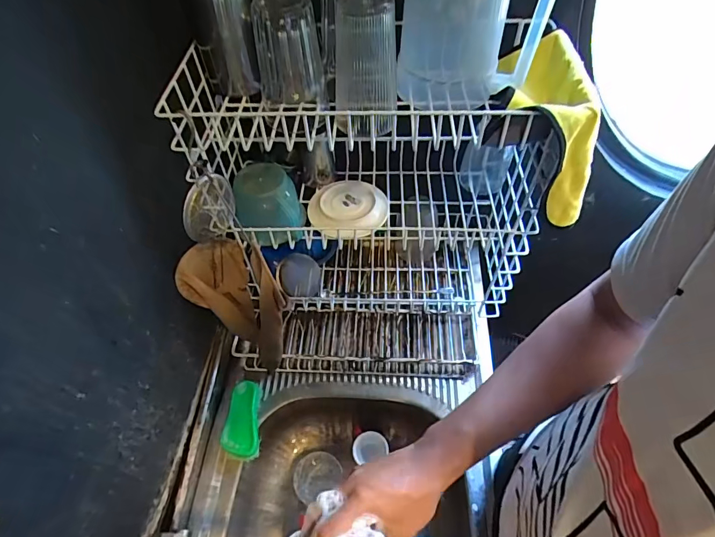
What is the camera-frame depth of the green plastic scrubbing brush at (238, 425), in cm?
69.5
